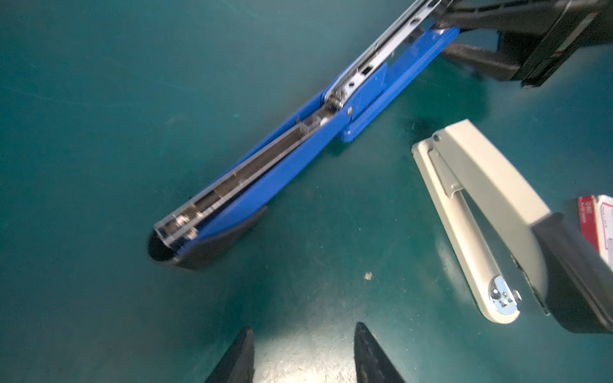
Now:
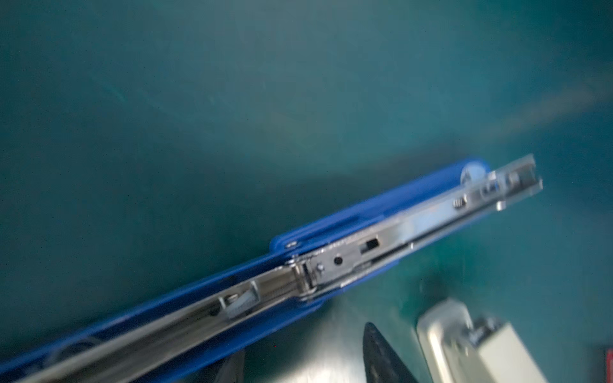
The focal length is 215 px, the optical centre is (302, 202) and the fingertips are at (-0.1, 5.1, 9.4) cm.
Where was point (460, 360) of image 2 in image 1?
[438, 150]
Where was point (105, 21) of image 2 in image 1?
out of view
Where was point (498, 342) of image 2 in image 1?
[459, 125]
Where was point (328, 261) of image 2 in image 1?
[346, 87]
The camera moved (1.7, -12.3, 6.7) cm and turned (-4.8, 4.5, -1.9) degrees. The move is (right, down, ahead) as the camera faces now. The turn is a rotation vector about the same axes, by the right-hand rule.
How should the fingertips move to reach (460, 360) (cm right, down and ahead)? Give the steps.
In image 1: (438, 150)
Lens distortion: small
Without the rotation = (438, 150) rotated by (4.8, -4.5, 1.9) degrees = (420, 138)
Parallax in y = 138 − 360 = -222 px
Pixels from centre = 138 − 202 = -64 px
Depth = (focal length × move down − pixels from centre × move ahead) / parallax = (215 × (-12.3) − (-64) × 6.7) / (-222) = (-2644.5 − (-428.8)) / (-222) = -2215.7 / (-222) = 10.0 cm
Right of the camera ≈ 7.4 cm
Down from the camera ≈ 6.8 cm
Offset = (right, down, depth) − fingertips = (7.4, 6.8, 10.0) − (-0.1, 5.1, 9.4) = (7.5, 1.7, 0.6) cm
Between the fingers? no
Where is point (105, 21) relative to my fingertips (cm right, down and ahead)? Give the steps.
In image 1: out of view, so can't triangulate
Depth by eye ≈ 9.3 cm
Right of the camera ≈ -8.6 cm
Down from the camera ≈ -7.4 cm
Offset = (right, down, depth) − fingertips = (-8.6, -7.4, 9.3) − (-0.1, 5.1, 9.4) = (-8.5, -12.5, -0.1) cm
Between the fingers? no
